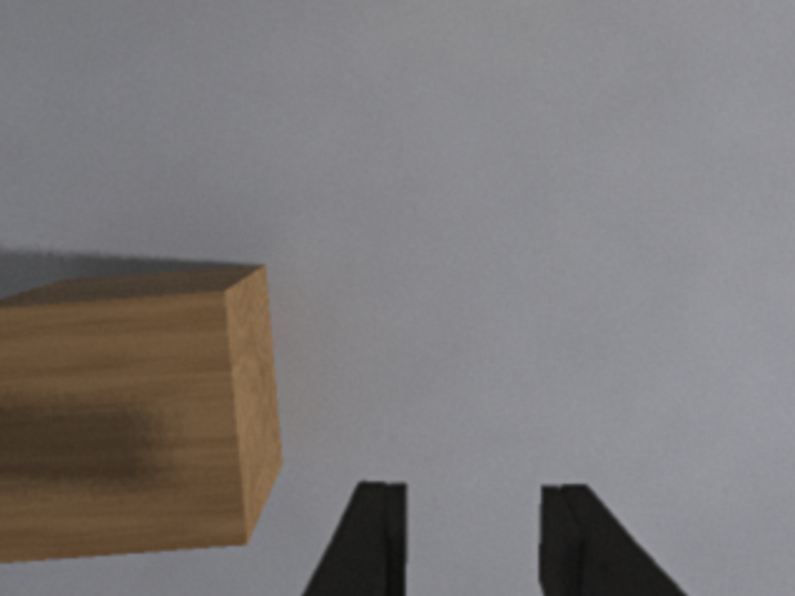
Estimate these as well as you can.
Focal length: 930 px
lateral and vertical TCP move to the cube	6 centimetres to the left, 1 centimetre up
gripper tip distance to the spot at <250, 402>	6 centimetres
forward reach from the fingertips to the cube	3 centimetres
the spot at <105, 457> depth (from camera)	16 centimetres
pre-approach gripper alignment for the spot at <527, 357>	2 centimetres to the right, 1 centimetre up
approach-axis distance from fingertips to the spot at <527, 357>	8 centimetres
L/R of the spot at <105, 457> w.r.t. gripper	left
